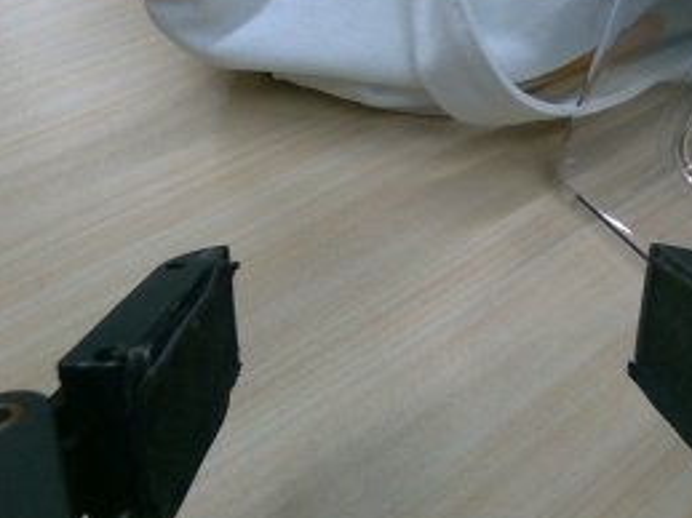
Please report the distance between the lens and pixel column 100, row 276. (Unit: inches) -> 6.7 in, roughly.
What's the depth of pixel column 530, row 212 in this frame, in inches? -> About 7.1 in.
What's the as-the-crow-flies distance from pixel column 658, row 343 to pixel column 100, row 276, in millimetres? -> Somewhere around 145 mm.
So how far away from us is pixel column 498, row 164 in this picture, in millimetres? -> 192 mm from the camera.
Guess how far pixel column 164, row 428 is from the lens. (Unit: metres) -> The camera is 0.071 m from pixel column 164, row 428.
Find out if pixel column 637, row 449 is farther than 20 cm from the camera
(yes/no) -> No
